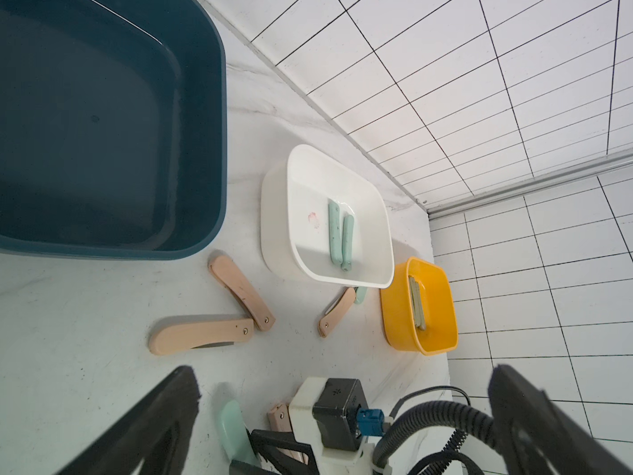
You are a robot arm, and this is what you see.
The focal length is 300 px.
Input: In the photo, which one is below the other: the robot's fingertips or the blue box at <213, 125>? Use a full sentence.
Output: The robot's fingertips appear below the blue box at <213, 125> in the photo.
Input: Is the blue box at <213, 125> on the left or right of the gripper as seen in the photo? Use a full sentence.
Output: With respect to the fingers, the blue box at <213, 125> is located on the left.
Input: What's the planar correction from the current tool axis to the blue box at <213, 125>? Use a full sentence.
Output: The sideways and vertical offset from the gripper's axis to the blue box at <213, 125> is 4.7 inches left and 0.9 inches up.
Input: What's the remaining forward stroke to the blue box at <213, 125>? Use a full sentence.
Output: For the fingertips to be even with the blue box at <213, 125>, the arm must advance 9.1 inches.
